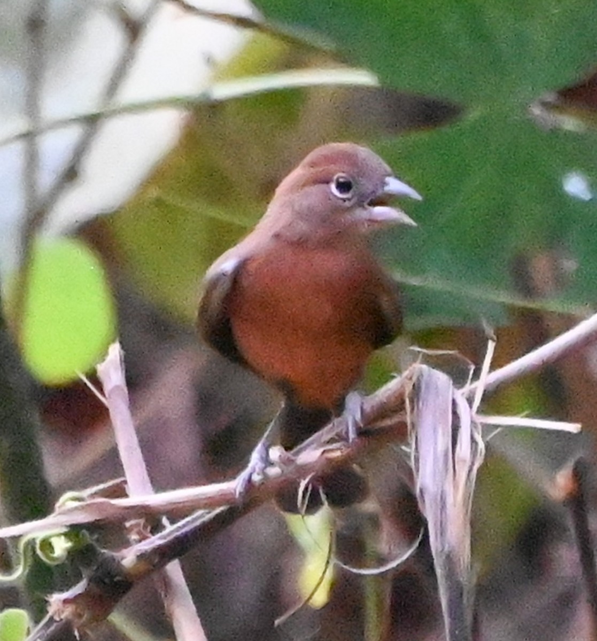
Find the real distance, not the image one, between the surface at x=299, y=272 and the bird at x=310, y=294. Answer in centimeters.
roughly 0.7 centimeters
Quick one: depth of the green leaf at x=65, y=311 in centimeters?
roughly 45.6 centimeters
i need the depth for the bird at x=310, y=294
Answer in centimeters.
roughly 42.3 centimeters
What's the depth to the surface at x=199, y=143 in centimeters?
roughly 54.5 centimeters
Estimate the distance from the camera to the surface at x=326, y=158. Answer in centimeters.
roughly 42.8 centimeters
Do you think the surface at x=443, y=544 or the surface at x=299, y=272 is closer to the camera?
the surface at x=443, y=544
